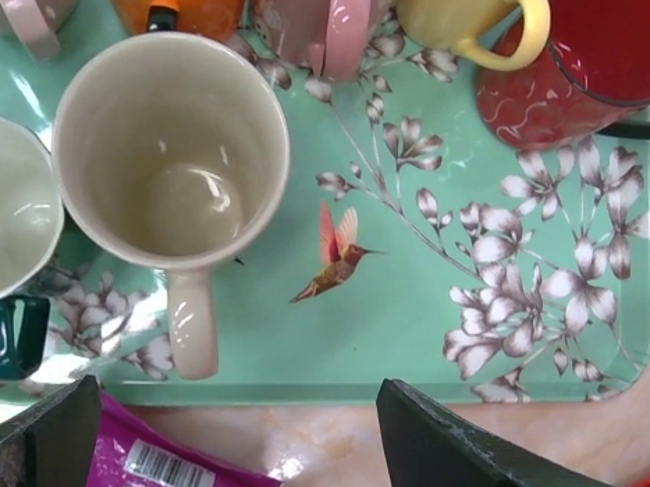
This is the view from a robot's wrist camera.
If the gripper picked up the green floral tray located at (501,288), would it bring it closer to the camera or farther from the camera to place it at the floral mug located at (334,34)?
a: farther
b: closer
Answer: b
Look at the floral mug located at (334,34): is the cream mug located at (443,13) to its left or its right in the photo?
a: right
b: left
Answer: a
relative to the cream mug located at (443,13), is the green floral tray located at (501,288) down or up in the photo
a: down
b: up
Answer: a
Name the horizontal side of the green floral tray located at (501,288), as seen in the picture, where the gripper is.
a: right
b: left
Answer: b
